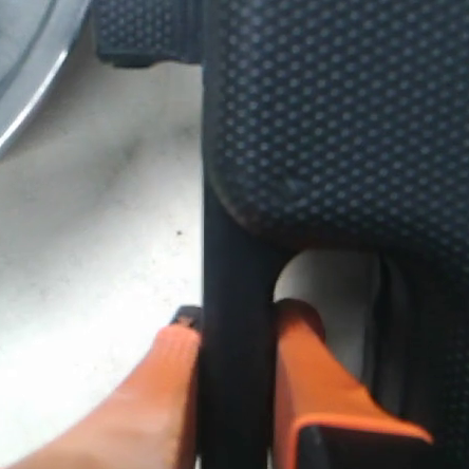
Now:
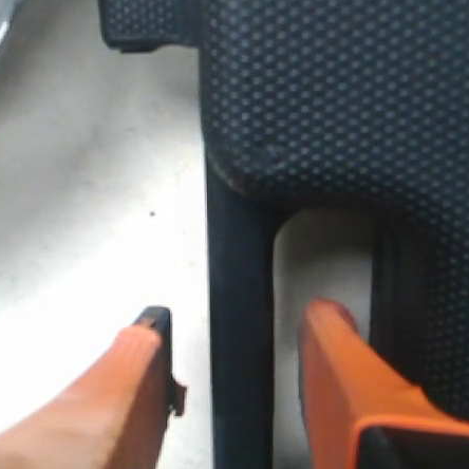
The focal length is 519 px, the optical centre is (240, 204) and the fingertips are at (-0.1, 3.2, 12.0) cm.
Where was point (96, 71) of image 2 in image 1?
[133, 96]
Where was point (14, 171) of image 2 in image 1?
[50, 189]
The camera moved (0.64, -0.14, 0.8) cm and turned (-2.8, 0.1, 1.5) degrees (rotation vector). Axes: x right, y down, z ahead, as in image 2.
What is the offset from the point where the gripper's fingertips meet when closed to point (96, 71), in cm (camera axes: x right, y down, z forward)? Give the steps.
Match in image 1: (133, 96)
Lens distortion: small
With the camera's turn undone = (133, 96) rotated by (2.8, -0.1, -1.5) degrees = (128, 72)
Disparity in x = 128 − 96 = 32 px
Pixels from centre = 128 − 240 = -112 px
Depth = (focal length × move right − pixels from centre × move ahead) ÷ disparity = (519 × 0.64 − (-112) × 0.8) ÷ 32 = (332.16 − (-89.6)) ÷ 32 = 421.76 ÷ 32 = 13.2 cm
Right of the camera = (x − centre x) × depth ÷ focal length = (96 − 240) × 13.2 ÷ 519 = -3.7 cm
Down from the camera = (y − centre y) × depth ÷ focal length = (71 − 204) × 13.2 ÷ 519 = -3.4 cm
From the fingertips = (right, down, depth) − fingertips = (-3.7, -3.4, 13.2) − (-0.1, 3.2, 12.0) = (-3.6, -6.6, 1.2) cm
Between the fingers? no
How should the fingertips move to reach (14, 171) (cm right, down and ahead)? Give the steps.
Match in image 1: (50, 189)
Lens distortion: small
With the camera's turn undone = (50, 189) rotated by (2.8, -0.1, -1.5) degrees = (48, 169)
Disparity in x = 48 − 14 = 34 px
Pixels from centre = 48 − 240 = -192 px
Depth = (focal length × move right − pixels from centre × move ahead) ÷ disparity = (519 × 0.64 − (-192) × 0.8) ÷ 34 = (332.16 − (-153.6)) ÷ 34 = 485.76 ÷ 34 = 14.3 cm
Right of the camera = (x − centre x) × depth ÷ focal length = (14 − 240) × 14.3 ÷ 519 = -6.2 cm
Down from the camera = (y − centre y) × depth ÷ focal length = (171 − 204) × 14.3 ÷ 519 = -0.9 cm
From the fingertips = (right, down, depth) − fingertips = (-6.2, -0.9, 14.3) − (-0.1, 3.2, 12.0) = (-6.1, -4.1, 2.3) cm
Between the fingers? no
